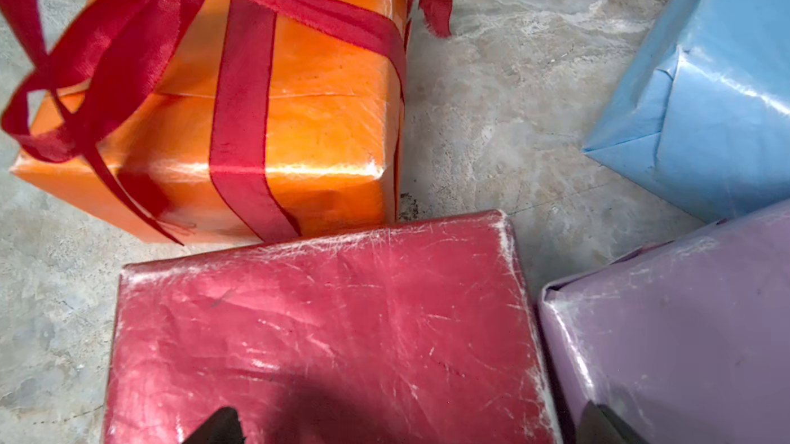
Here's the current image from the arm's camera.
In which direction, left or right, would the lilac box at pixel (750,337) travel across the frame if it were brought toward the middle?

Left

A hand reaching in from which edge of the photo is more likely to knock the lilac box at pixel (750,337), left or right?

Right

Sorting the image centre and the red ribbon at pixel (119,41) by x ascending, which comes first, the object or the centre?

The object

